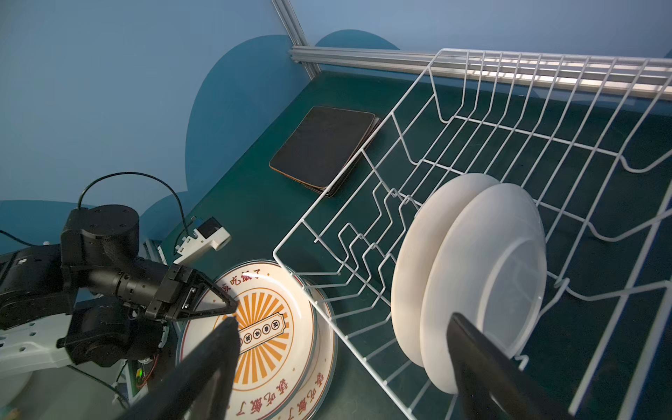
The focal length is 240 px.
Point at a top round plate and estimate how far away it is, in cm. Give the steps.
Position in the image: (442, 209)
Endpoints: (397, 341), (466, 174)
Apparent size = √((466 − 397)² + (341 − 174)²) = 181 px
Actual size ≈ 15.8 cm
Distance from the camera = focal length × actual size ÷ apparent size = 240 × 15.8 ÷ 181 = 21.0 cm
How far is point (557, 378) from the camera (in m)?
0.251
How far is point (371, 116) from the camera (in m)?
0.520
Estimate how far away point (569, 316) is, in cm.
27.0
